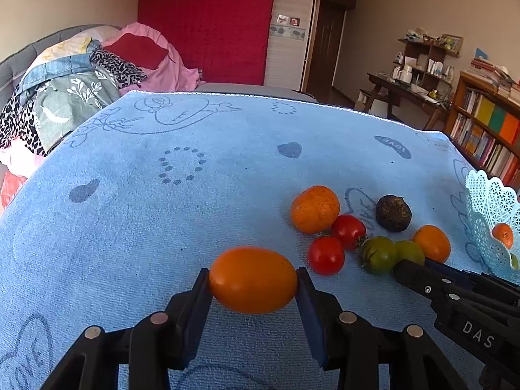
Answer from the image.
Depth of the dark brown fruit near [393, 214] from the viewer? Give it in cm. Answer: 18.8 centimeters
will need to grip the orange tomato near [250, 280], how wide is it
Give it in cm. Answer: 4.2 centimeters
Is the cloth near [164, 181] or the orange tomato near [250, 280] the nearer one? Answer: The orange tomato
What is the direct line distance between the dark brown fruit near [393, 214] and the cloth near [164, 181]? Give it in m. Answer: 0.216 meters
